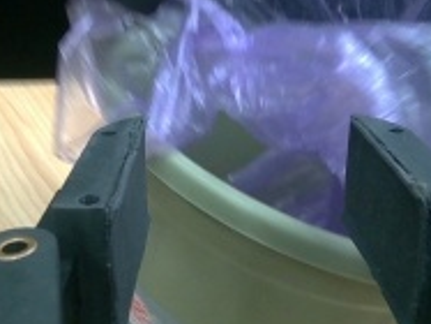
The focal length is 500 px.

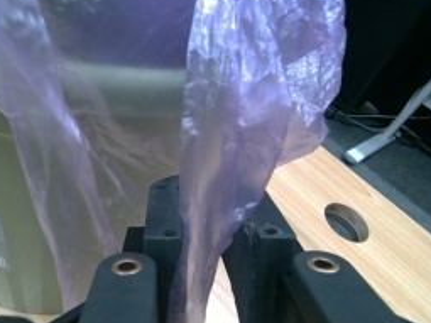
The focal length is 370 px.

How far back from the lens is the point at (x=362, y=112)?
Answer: 196.9 centimeters.
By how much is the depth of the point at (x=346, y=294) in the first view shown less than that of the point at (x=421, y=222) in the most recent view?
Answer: 138.6 centimeters.
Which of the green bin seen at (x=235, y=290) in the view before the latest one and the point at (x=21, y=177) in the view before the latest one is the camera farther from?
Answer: The point at (x=21, y=177) in the view before the latest one.
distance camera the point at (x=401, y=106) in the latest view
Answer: 188.2 centimeters.
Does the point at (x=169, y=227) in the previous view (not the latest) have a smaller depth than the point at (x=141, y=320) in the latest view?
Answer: No.
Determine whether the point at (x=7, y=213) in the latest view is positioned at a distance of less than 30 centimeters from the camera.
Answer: Yes.
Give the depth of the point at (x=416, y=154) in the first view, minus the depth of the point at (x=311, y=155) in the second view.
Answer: -37.3 centimeters.
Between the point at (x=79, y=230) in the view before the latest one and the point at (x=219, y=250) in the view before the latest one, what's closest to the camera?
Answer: The point at (x=79, y=230) in the view before the latest one.
